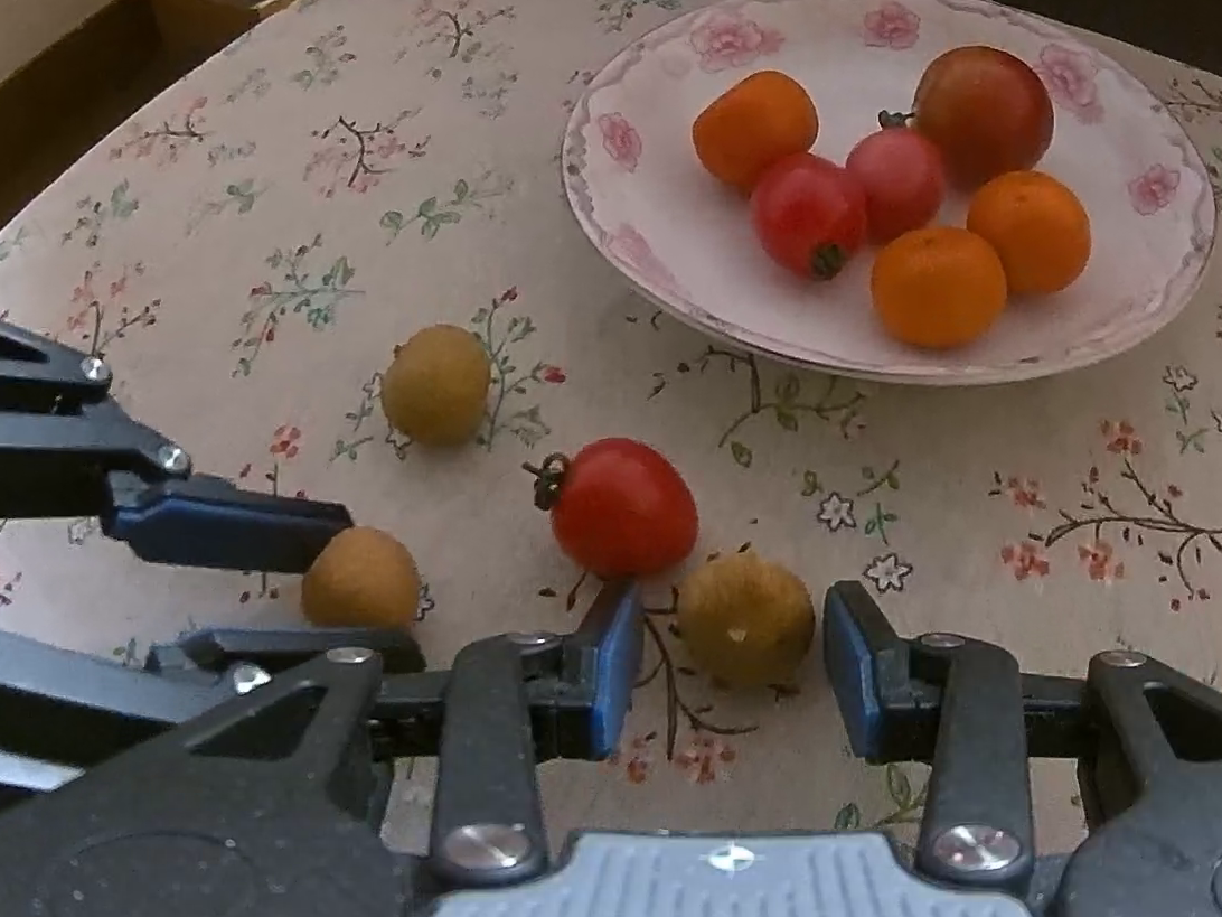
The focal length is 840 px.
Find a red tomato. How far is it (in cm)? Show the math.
Location: (806, 202)
Edges: (772, 257), (844, 171)
Apparent span = √((844 - 772)² + (257 - 171)²) = 112 px
Physical span ≈ 2.9 cm
Distance from the camera = focal length · physical span / apparent span = 840 · 2.9 / 112 = 21.8 cm
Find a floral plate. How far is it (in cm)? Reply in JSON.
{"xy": [855, 45], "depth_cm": 27.3}
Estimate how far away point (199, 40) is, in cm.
80.6
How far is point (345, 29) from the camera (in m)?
0.336
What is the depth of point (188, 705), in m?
0.099
